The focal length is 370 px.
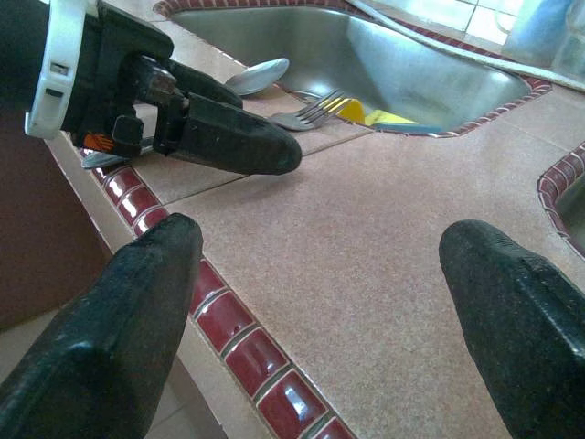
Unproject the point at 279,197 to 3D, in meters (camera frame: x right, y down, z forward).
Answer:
(-0.007, -0.009, 0.190)

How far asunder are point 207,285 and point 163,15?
0.406 metres

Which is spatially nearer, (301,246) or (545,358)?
(545,358)

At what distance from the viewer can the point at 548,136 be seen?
29.8cm

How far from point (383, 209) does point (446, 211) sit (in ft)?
0.119

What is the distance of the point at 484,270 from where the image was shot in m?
0.080

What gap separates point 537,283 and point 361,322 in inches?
3.15

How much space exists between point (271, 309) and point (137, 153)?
0.097 metres

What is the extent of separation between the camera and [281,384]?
12.1cm

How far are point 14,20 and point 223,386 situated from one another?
0.488ft

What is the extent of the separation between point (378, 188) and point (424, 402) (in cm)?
11.5

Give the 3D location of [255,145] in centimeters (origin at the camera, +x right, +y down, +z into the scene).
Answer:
(-1.7, -3.2, 17.0)

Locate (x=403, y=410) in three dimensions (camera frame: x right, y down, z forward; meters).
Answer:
(0.036, 0.062, 0.117)

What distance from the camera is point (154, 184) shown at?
0.614 feet

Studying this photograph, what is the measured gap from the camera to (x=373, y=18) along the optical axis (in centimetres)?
57.0

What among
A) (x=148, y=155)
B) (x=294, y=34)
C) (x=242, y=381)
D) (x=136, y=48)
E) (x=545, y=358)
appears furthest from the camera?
(x=294, y=34)

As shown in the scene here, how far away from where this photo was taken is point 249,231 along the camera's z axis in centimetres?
16.8

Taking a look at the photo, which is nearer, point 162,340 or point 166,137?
point 162,340

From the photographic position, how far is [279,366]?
4.90 inches

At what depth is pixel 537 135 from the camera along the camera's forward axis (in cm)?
29.7

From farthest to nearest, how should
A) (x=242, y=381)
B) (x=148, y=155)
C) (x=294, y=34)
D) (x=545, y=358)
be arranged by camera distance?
(x=294, y=34) > (x=148, y=155) > (x=242, y=381) > (x=545, y=358)

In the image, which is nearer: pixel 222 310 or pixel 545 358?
pixel 545 358

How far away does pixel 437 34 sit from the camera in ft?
1.727
